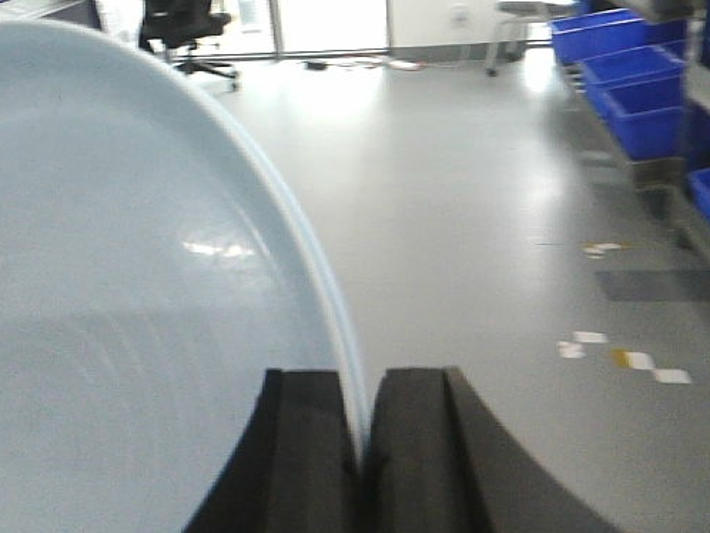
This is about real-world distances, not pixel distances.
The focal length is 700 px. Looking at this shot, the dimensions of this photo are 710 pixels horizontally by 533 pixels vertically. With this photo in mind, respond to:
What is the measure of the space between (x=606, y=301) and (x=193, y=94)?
198.5 centimetres

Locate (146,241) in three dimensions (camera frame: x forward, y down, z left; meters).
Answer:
(0.161, -0.006, 0.047)

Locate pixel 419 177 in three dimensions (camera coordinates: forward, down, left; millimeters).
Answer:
(2943, -376, -272)

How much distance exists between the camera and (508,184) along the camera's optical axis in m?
2.789

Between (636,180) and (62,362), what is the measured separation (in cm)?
239.1

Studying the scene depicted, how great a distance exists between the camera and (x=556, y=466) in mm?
1474

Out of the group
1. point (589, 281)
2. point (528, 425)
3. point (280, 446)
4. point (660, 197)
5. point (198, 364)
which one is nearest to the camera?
point (280, 446)

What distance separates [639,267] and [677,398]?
0.616 m

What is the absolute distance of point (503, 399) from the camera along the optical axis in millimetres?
1663

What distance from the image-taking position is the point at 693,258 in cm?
214.3

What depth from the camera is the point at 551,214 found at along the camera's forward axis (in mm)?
2521

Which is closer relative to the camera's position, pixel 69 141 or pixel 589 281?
pixel 69 141

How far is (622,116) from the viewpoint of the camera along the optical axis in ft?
7.435

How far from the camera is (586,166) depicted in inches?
114.32

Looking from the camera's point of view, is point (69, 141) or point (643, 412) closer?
point (69, 141)

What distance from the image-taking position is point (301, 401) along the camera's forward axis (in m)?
0.103

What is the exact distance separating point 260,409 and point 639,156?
7.942 ft

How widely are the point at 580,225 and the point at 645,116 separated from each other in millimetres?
417

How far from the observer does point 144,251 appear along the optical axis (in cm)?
16.1

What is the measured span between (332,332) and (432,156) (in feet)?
10.156

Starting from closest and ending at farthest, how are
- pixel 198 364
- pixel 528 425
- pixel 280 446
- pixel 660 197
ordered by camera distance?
1. pixel 280 446
2. pixel 198 364
3. pixel 528 425
4. pixel 660 197

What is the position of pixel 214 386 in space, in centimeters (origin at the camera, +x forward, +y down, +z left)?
(15.4, 2.6, 3.0)

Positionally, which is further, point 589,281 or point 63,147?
point 589,281
